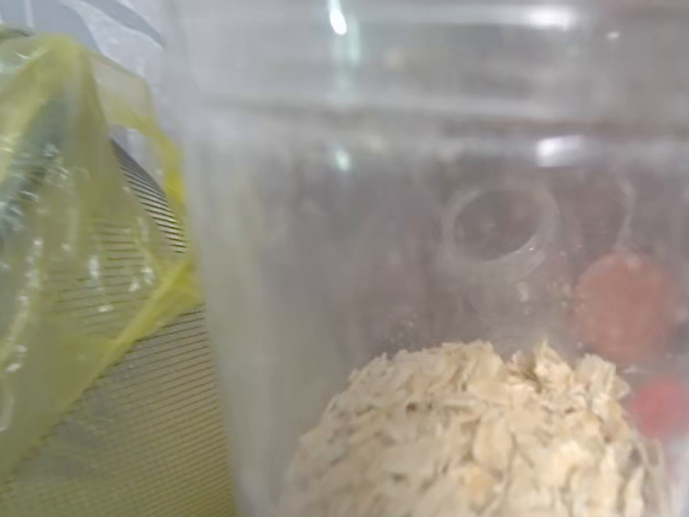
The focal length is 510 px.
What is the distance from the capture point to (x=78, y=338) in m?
0.216

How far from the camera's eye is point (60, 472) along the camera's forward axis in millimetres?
236

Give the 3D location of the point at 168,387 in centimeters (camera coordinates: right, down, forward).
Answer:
(-7.6, 5.6, 26.7)

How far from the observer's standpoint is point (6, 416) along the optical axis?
0.195 metres

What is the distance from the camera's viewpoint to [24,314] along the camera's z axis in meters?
0.197

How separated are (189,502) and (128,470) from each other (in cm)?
4.5

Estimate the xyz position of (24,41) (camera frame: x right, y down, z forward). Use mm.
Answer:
(-117, -78, 236)

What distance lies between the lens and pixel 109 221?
23.6cm

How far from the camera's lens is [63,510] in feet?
0.803

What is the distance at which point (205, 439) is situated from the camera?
0.290 metres

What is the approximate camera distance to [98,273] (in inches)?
9.00

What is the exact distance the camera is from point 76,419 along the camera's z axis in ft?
0.761

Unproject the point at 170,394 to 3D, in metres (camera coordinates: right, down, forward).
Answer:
(-0.075, 0.059, 0.267)

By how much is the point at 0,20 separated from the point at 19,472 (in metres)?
0.435
